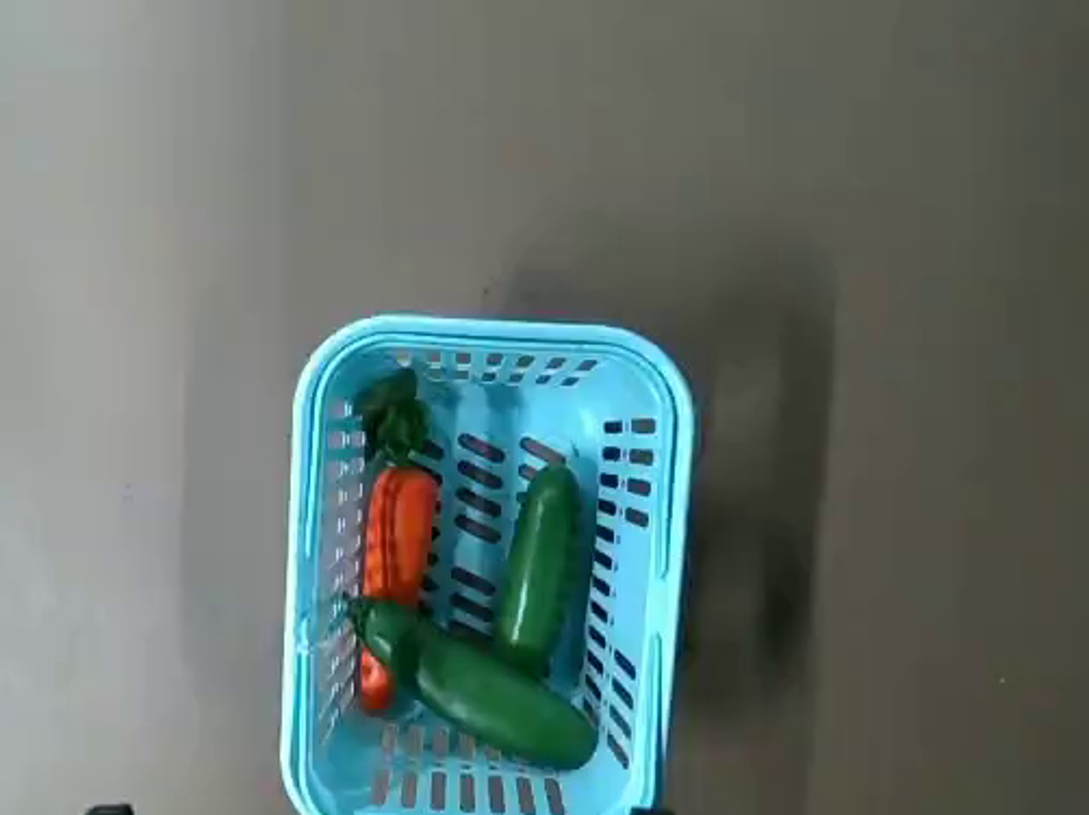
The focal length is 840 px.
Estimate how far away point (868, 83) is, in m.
0.540
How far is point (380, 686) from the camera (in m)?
0.557
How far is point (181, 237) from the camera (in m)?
0.559
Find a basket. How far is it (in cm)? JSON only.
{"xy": [476, 332], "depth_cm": 41.1}
